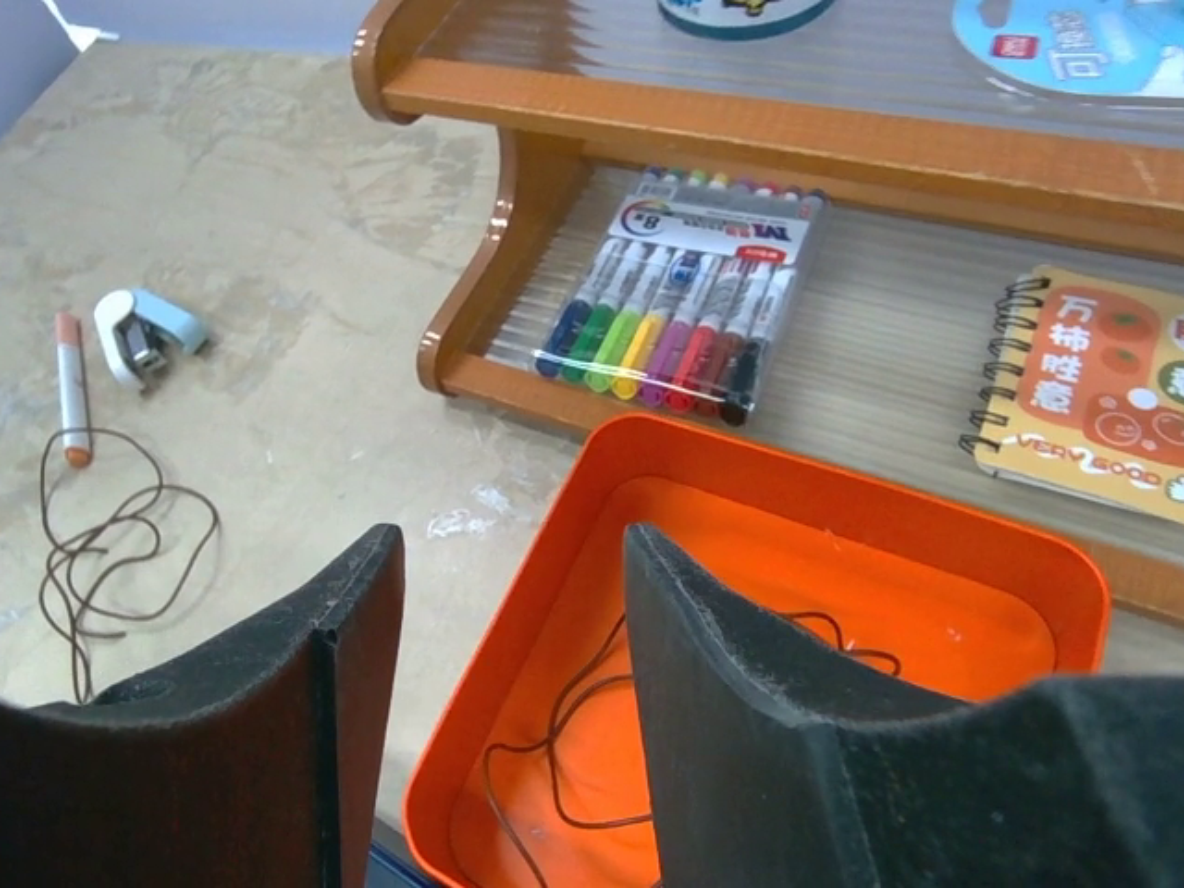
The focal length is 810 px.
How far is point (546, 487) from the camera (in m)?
0.38
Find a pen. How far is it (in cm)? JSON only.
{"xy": [65, 328], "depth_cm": 50.9}
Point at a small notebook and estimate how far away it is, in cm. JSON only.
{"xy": [1118, 356], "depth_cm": 31.7}
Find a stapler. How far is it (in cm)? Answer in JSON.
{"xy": [143, 324], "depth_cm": 47.8}
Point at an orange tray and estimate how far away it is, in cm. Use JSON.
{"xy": [953, 591], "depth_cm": 31.4}
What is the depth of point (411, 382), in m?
0.43
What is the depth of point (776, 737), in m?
0.06
